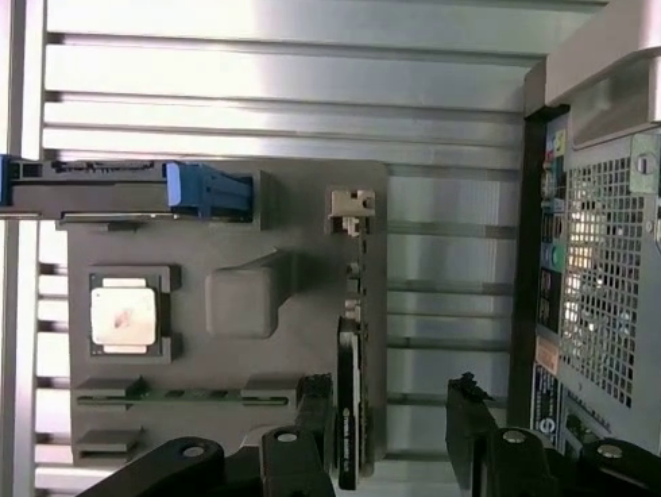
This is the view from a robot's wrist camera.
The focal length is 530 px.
estimated depth of the point at (255, 99) (mm): 367
viewer distance to the point at (405, 281) (mm): 367
the point at (78, 37) vs the point at (636, 385) closest: point at (636, 385)
3D distance between the point at (530, 393) and the point at (255, 99) (mm): 273
the point at (530, 393) camera range (mm): 349
viewer distance to the point at (6, 103) (mm): 378
